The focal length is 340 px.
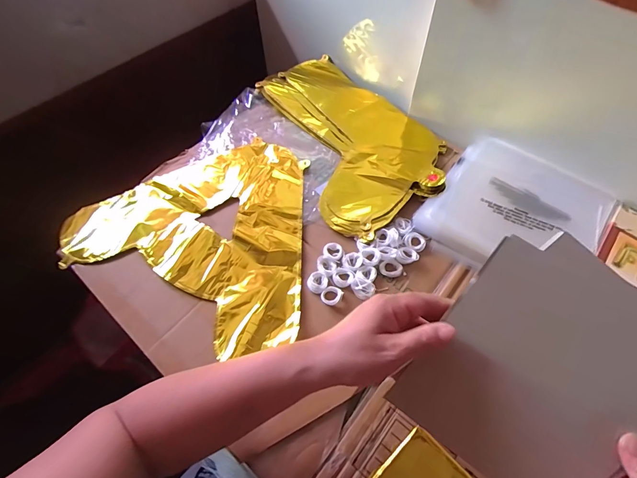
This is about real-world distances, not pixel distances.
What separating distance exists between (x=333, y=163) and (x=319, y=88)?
206 millimetres

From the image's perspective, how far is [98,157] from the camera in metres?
0.937

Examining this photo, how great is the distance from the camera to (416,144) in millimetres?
690

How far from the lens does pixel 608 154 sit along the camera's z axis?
519 mm

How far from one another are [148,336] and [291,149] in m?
0.368

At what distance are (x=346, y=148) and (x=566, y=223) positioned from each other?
1.161 ft

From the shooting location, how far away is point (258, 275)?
1.576 feet

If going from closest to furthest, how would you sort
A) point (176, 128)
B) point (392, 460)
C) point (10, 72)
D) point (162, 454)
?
point (162, 454) → point (392, 460) → point (10, 72) → point (176, 128)

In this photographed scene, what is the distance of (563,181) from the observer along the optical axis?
532mm

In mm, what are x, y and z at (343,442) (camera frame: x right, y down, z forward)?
(28, 231, 390)

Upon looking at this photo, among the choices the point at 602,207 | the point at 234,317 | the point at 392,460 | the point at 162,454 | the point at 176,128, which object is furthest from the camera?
the point at 176,128

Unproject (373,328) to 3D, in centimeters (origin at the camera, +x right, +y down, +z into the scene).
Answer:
(4.5, 7.4, 28.2)

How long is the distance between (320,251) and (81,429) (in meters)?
0.323

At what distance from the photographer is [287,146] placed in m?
0.616

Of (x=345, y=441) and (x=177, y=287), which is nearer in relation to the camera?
(x=345, y=441)

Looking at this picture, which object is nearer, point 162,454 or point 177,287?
point 162,454

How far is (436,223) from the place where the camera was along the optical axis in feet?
1.584

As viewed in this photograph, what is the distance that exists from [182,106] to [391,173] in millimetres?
848

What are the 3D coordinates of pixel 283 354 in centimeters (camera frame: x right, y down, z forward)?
(-3.0, 10.1, 30.1)

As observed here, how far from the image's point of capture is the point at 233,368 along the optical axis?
31.3cm

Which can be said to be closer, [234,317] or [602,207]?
[234,317]

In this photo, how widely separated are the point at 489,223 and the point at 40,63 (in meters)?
0.796

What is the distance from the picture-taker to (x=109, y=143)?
3.067 feet
